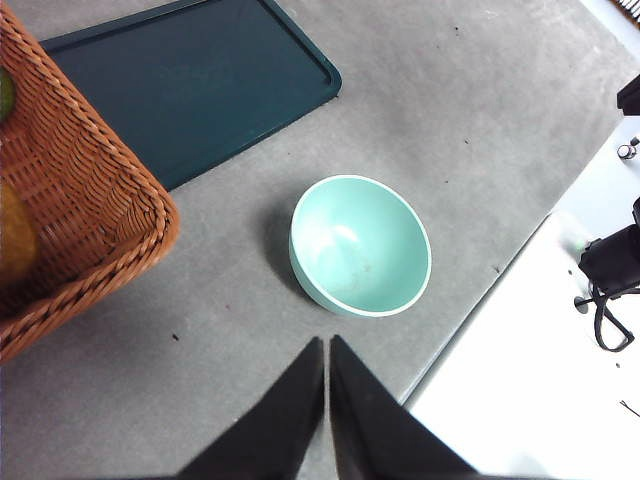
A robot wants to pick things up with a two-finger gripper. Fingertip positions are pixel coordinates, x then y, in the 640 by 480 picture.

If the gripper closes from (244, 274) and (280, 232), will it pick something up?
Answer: No

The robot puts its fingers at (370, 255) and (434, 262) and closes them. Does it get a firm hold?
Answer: Yes

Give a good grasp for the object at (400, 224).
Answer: [[277, 203], [318, 231]]

